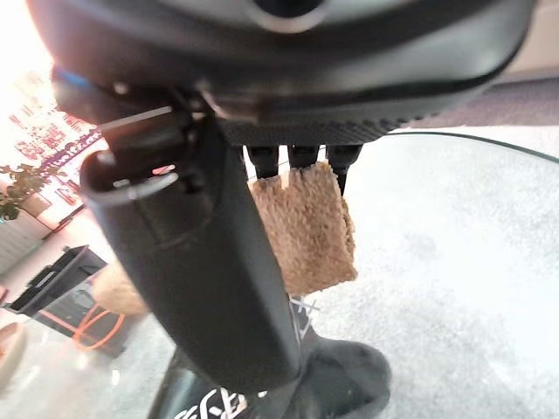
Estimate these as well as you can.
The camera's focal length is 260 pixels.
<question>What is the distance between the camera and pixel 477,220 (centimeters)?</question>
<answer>55.1 cm</answer>
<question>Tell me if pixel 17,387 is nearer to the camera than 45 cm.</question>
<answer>yes</answer>
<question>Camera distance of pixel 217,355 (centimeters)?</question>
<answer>8.0 cm</answer>
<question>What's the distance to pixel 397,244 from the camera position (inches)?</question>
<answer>23.1 in</answer>
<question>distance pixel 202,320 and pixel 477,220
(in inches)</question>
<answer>25.5 in</answer>
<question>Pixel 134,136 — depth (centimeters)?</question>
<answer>5.4 cm</answer>
